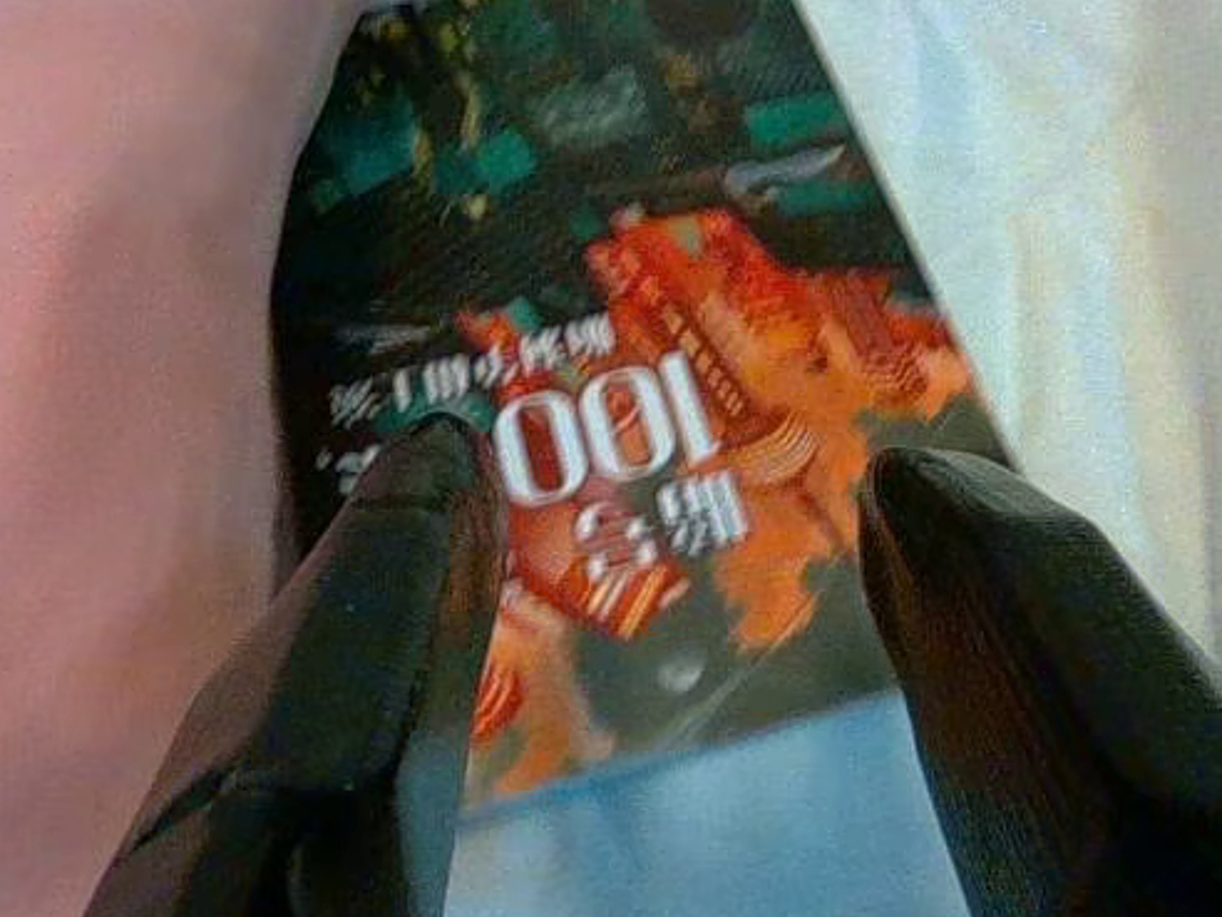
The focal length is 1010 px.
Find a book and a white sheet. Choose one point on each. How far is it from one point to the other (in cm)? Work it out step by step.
Book: pixel (589, 224), depth: about 23.2 cm
White sheet: pixel (1108, 21), depth: about 24.6 cm
Offset across the image: about 13.8 cm
Depth offset = 24.6 - 23.2 = 1.4 cm
Distance = sqrt(offset across the image^2 + depth offset^2) = sqrt(13.8^2 + 1.4^2) = 13.9 cm
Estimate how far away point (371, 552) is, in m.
0.072
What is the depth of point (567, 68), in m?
0.252
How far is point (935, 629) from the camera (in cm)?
8.6
